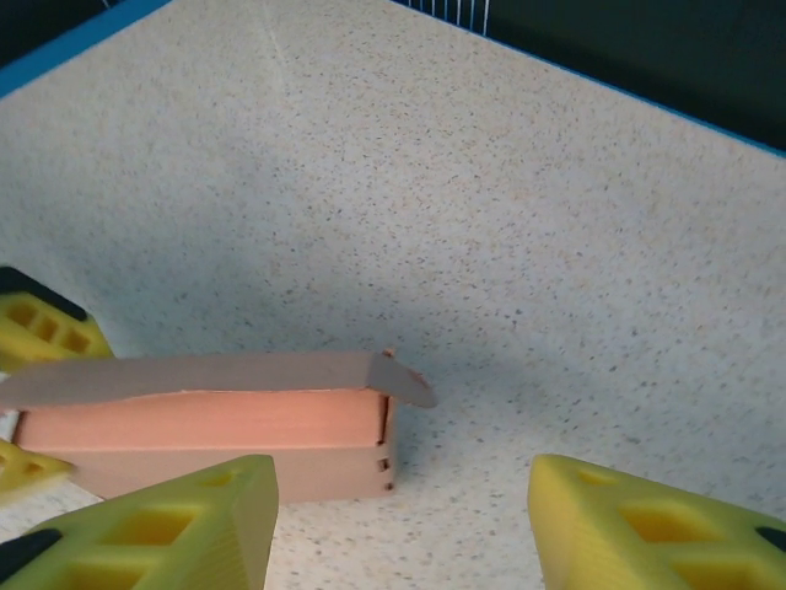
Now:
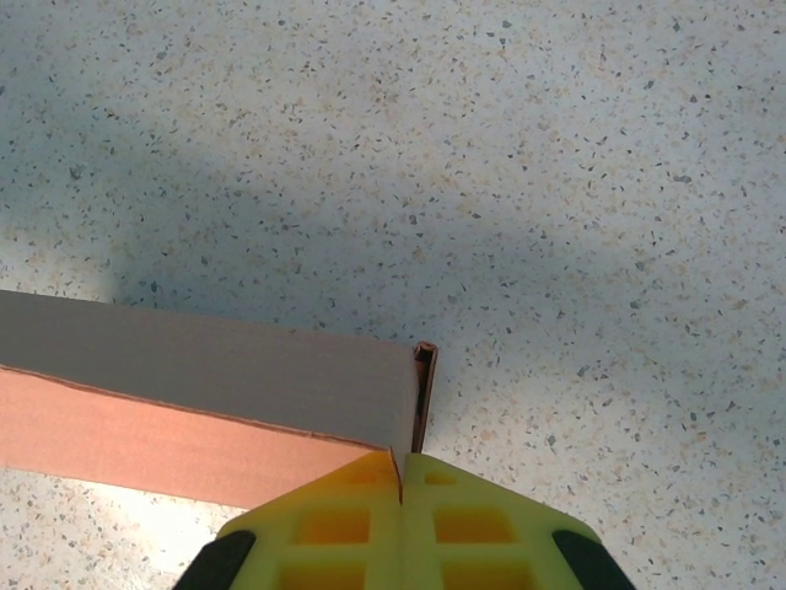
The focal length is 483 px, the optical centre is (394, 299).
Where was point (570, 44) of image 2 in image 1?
[560, 332]
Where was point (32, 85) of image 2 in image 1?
[204, 295]
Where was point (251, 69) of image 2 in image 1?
[345, 311]
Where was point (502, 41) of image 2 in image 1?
[514, 322]
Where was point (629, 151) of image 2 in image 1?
[595, 413]
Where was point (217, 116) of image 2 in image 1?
[316, 337]
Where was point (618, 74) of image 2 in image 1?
[591, 357]
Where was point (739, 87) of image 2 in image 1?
[677, 382]
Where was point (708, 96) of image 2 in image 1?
[654, 383]
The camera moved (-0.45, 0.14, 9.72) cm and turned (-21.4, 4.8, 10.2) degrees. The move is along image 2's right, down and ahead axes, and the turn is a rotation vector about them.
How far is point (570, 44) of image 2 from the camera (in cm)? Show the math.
Same point in image 1: (560, 332)
Lens distortion: small
With the camera's turn undone = (560, 332) rotated by (21.4, -4.8, -10.2) degrees = (510, 121)
Parallax in y = 121 - 44 = 77 px
Pixels from centre = 121 - 299 = -178 px
Depth = (focal length · move down - pixels from centre · move ahead) / parallax = (483 · 0.14 - (-178) · 9.72) / 77 = (67.62 - (-1730.16)) / 77 = 1797.78 / 77 = 23.3 cm
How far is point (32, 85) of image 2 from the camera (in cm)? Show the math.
Same point in image 1: (204, 295)
Lens distortion: small
With the camera's turn undone = (204, 295) rotated by (21.4, -4.8, -10.2) degrees = (127, 145)
Parallax in x = 127 - 32 = 95 px
Pixels from centre = 127 - 394 = -267 px
Depth = (focal length · move right - pixels from centre · move ahead) / parallax = (483 · (-0.45) - (-267) · 9.72) / 95 = (-217.35 - (-2595.24)) / 95 = 2377.89 / 95 = 25.0 cm
